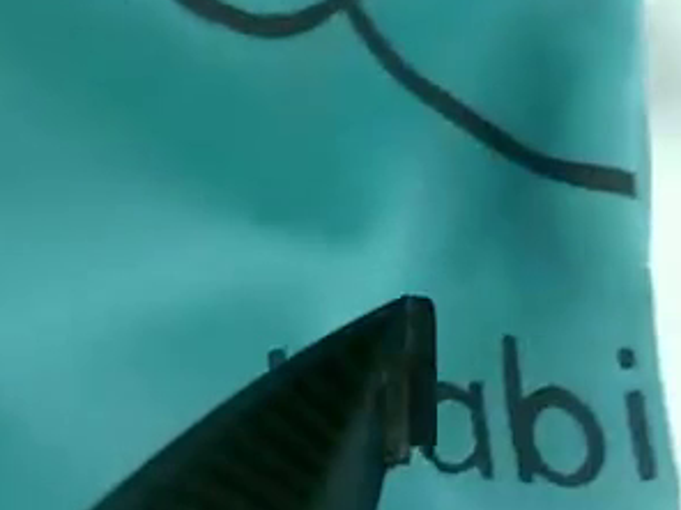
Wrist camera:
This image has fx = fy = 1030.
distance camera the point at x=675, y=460 15.7 cm
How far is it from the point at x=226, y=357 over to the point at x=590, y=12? 7.0 cm
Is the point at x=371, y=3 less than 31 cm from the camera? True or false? true
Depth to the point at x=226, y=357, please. 15.1 cm
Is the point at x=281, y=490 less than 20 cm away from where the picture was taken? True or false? true
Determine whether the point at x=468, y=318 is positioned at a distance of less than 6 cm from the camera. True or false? false
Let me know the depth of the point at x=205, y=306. 14.9 cm
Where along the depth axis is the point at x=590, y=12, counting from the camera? 13.9 cm
